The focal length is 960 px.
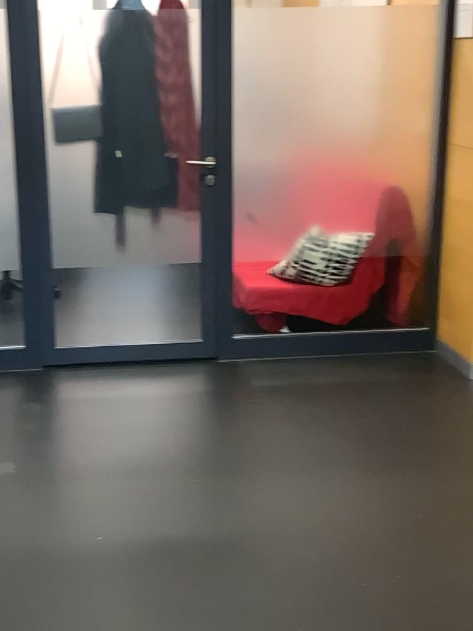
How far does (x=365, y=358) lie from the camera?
16.3ft

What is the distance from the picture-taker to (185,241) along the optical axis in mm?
4837

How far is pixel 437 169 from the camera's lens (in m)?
4.67

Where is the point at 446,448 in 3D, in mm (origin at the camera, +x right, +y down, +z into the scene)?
(824, 524, 3855)

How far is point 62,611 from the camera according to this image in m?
2.70

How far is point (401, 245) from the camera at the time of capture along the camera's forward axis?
503 centimetres

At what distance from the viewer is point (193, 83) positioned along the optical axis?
464cm

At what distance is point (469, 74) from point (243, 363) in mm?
1768

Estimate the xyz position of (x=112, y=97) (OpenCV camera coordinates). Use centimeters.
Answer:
(-60, -106, 459)

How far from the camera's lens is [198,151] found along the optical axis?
4.72 meters

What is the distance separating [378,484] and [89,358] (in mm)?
1849

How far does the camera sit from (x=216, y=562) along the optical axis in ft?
9.82

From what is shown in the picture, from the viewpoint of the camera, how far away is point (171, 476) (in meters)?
3.59

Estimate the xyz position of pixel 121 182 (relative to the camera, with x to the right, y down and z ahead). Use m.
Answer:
(-0.57, -0.66, 4.70)
